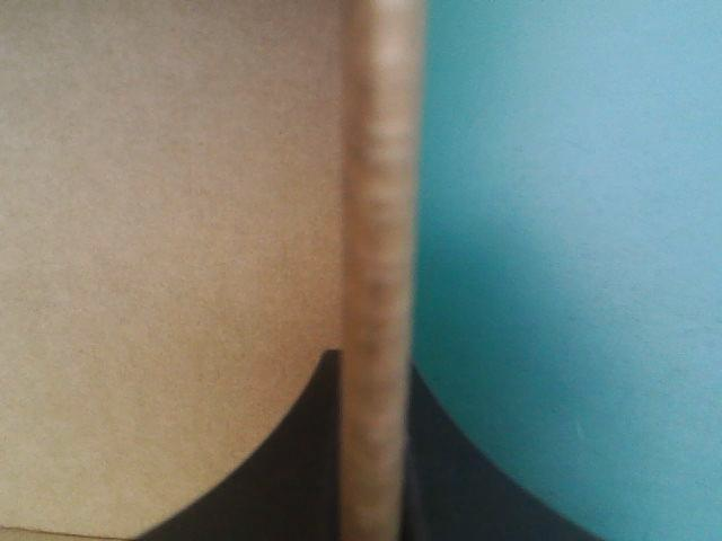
<question>Give me the range from the camera to the point at (x=697, y=52).</question>
<answer>Along the camera's viewing axis, the point at (x=697, y=52) is 11.2 inches out.</answer>
<question>What's the camera's distance to the point at (x=469, y=224)?</question>
<answer>From the look of it, the point at (x=469, y=224) is 12.4 inches from the camera.</answer>
<question>Say which is more distant from the camera: the point at (x=84, y=263) or the point at (x=485, y=76).</question>
<answer>Comparing the point at (x=485, y=76) and the point at (x=84, y=263), the more distant object is the point at (x=485, y=76).</answer>
<question>Less than 21 inches from the camera: is that where the point at (x=530, y=99) is?</question>
<answer>Yes</answer>
<question>From this vantage point, how far off is the point at (x=556, y=301)?</question>
<answer>Measured from the camera, the point at (x=556, y=301) is 11.6 inches away.</answer>
<question>What's the camera depth reading for the point at (x=519, y=388)?</question>
<answer>Seen from the camera, the point at (x=519, y=388) lies at a depth of 11.7 inches.</answer>
<question>distance from the point at (x=84, y=263) to the point at (x=556, y=301)?</question>
<answer>As the crow flies, the point at (x=84, y=263) to the point at (x=556, y=301) is 9.0 inches.</answer>
